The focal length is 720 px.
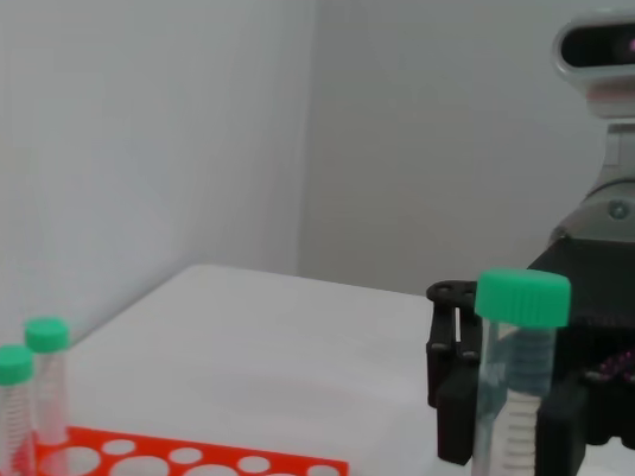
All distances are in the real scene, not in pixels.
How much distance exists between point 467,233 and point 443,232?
3.5 centimetres

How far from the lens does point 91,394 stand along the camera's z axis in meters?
0.502

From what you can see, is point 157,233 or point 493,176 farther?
point 493,176

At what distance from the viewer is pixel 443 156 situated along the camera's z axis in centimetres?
107.2

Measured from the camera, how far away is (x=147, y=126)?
2.119 ft

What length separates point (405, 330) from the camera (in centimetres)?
65.0

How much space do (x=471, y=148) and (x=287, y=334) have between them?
21.52 inches

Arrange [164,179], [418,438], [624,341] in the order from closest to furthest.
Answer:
1. [624,341]
2. [418,438]
3. [164,179]

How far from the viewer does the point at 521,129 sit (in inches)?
40.61

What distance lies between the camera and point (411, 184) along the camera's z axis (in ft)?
3.600

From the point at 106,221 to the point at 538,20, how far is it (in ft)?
2.208

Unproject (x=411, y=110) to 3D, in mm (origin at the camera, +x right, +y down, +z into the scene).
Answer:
(138, -187, 1066)

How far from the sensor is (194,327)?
619mm

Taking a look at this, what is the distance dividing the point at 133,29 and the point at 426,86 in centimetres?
54.8

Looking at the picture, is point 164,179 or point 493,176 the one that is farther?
point 493,176

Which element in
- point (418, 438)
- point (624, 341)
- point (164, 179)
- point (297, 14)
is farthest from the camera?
point (297, 14)

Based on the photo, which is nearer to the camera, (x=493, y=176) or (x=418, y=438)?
(x=418, y=438)

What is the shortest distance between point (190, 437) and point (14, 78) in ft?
0.851

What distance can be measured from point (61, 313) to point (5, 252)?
0.086m

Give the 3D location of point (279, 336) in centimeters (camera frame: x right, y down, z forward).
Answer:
(-3.2, 8.4, 61.7)

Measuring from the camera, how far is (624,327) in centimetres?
21.5

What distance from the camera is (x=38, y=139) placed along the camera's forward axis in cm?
50.5

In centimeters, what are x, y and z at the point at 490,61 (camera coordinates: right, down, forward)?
(24.2, -24.8, 101.7)
